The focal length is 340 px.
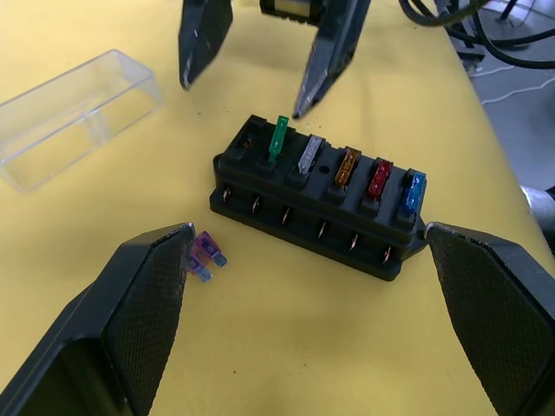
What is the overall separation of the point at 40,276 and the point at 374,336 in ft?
0.47

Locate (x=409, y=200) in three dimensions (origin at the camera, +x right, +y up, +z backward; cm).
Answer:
(5.6, 0.2, -14.5)

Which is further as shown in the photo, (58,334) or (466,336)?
(466,336)

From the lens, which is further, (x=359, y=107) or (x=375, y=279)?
(x=359, y=107)

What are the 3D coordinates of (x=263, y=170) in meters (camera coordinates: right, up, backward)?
(-0.007, 0.015, -0.151)

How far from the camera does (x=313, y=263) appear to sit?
16.3 centimetres

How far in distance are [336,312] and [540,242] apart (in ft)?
0.39

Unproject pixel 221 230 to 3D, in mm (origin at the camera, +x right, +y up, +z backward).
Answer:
(-28, -13, -168)

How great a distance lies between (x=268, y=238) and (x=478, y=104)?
186 millimetres

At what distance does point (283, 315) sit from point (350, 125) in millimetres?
125

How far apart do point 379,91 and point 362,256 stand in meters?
0.13

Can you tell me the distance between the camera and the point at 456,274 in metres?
0.09

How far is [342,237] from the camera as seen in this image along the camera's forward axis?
0.16 m

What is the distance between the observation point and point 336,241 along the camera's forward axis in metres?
0.16

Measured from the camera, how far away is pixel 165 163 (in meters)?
0.18

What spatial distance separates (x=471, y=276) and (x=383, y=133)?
14.7 centimetres

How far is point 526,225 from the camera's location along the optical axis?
182mm

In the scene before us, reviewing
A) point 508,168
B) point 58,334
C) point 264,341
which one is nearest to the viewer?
point 58,334

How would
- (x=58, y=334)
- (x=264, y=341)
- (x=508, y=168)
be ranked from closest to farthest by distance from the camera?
(x=58, y=334) → (x=264, y=341) → (x=508, y=168)

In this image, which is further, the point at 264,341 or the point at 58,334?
the point at 264,341

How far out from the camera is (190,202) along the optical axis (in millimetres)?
176

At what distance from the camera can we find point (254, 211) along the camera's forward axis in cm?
16.3

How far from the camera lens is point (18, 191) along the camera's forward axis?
0.542ft
